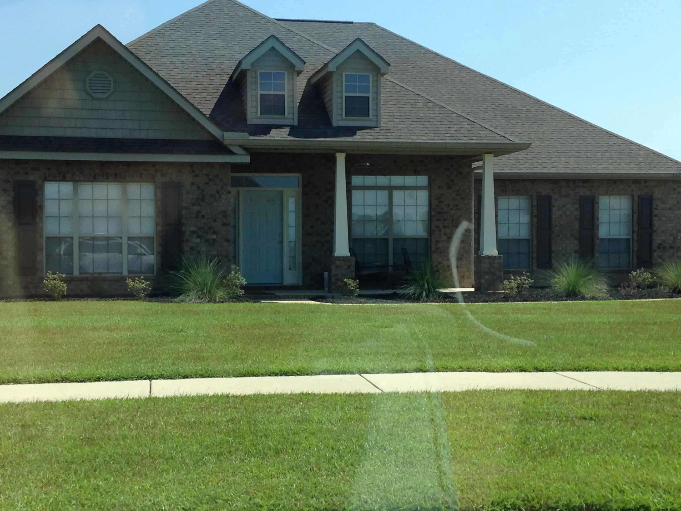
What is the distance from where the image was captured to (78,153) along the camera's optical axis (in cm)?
1738

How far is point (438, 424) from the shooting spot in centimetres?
680

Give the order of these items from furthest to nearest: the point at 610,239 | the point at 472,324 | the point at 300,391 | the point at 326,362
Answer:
the point at 610,239 > the point at 472,324 > the point at 326,362 > the point at 300,391

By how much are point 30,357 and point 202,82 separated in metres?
11.8

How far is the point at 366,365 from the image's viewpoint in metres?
9.52

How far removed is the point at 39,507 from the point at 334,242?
46.3ft

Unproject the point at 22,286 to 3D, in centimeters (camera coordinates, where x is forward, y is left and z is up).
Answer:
(1780, 675, -65)

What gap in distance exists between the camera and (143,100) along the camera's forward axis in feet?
59.3

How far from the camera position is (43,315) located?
1438cm

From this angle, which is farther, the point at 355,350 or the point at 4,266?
the point at 4,266

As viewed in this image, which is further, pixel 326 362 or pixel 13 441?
pixel 326 362

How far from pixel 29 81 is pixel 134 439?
13077mm

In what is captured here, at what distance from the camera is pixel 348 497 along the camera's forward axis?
201 inches

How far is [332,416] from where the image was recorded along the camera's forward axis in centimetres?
698

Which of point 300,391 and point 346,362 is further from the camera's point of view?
point 346,362

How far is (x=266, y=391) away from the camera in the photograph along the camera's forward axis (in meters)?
8.16

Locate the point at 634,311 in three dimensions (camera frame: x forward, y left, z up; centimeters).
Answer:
(1533, -536, -103)

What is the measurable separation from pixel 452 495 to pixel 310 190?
50.1 ft

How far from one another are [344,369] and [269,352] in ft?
4.50

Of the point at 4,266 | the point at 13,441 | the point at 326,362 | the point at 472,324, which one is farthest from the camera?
the point at 4,266

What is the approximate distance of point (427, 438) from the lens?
638 centimetres

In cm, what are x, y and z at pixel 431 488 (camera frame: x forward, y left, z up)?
(531, -58, -147)

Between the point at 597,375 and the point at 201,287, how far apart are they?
9.76m
